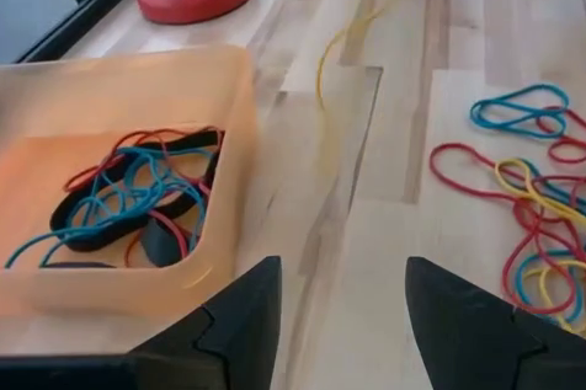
The sideways correction needed to align the end effector with the orange translucent bin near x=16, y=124 is 268 mm left.
The approach-axis offset between the TCP and the orange translucent bin is 253 mm.
Measured in the wrist cam image, the orange translucent bin's vertical distance from the end effector's aim line is 3 mm up.
